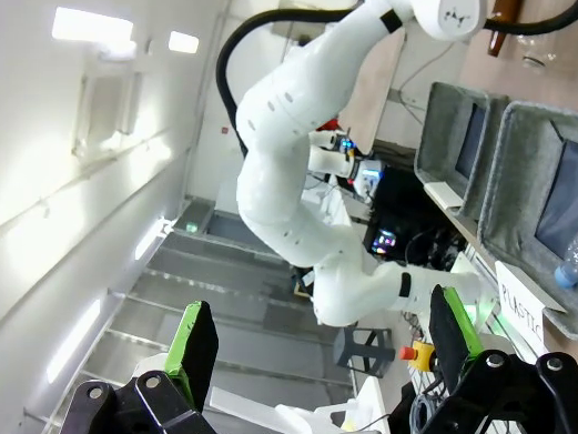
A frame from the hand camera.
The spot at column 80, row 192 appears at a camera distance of 283.1 centimeters.
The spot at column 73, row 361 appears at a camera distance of 297.4 centimeters.
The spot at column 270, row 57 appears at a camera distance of 546.4 centimeters.
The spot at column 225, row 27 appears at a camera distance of 546.6 centimeters.
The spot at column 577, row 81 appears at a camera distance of 48.4 centimeters.
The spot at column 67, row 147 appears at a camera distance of 248.3 centimeters.
